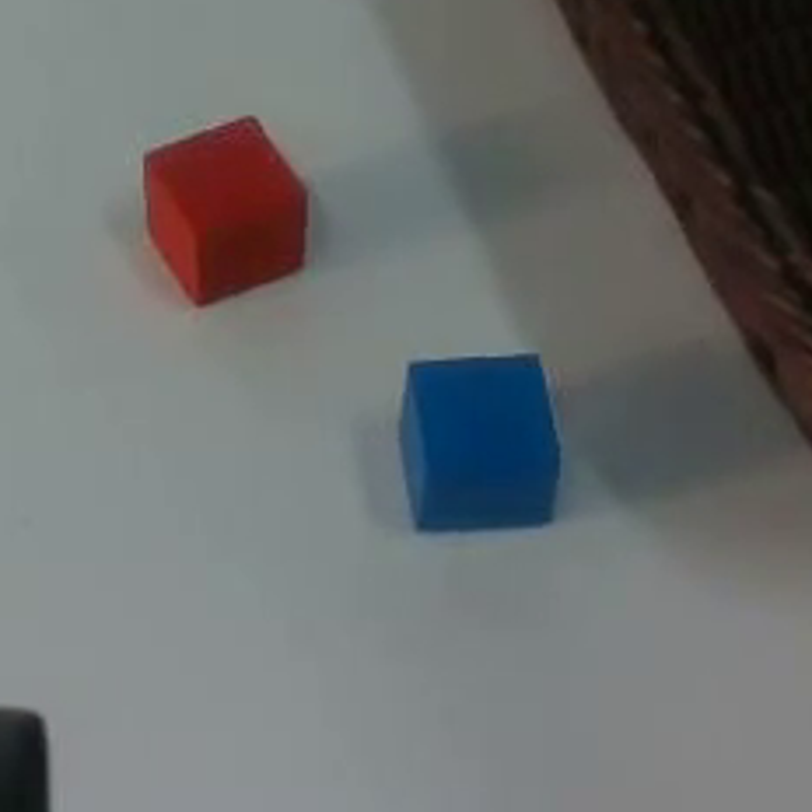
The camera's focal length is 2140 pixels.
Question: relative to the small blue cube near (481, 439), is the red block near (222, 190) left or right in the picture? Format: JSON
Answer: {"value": "left"}

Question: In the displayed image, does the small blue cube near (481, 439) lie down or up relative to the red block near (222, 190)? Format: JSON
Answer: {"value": "down"}

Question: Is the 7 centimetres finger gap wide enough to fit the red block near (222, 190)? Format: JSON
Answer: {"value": true}

